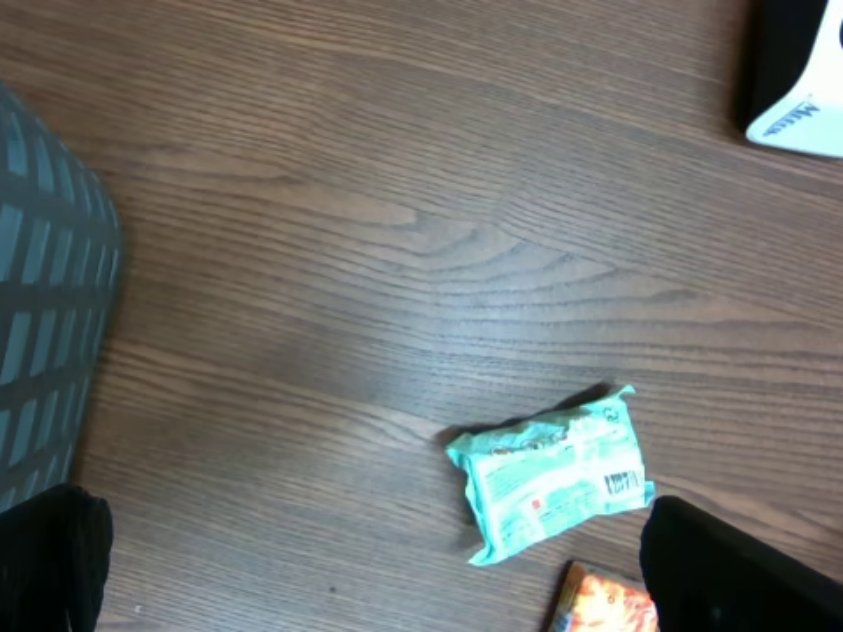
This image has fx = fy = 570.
- the teal packet camera depth: 333 mm
- the barcode forward distance from tips along the gripper's axis: 194 mm
- the barcode L/R of the jaws: right
- L/R offset from the jaws to the teal packet: right by 105 mm
